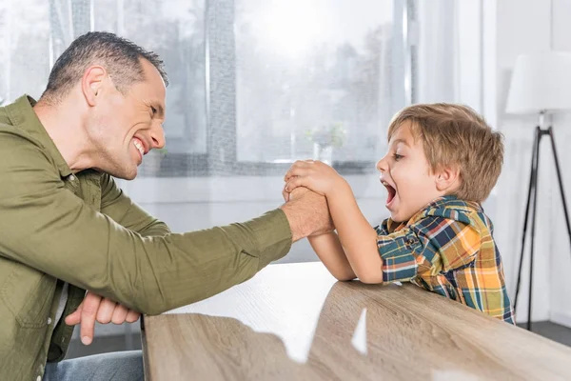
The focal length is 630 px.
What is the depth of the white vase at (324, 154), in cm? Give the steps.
Opposite edges: (328, 144), (328, 165)
True size ≈ 11.5 cm
Apparent size = 165 - 144 = 21 px
Depth = focal length * true size / apparent size = 630 * 11.5 / 21 = 345.0 cm
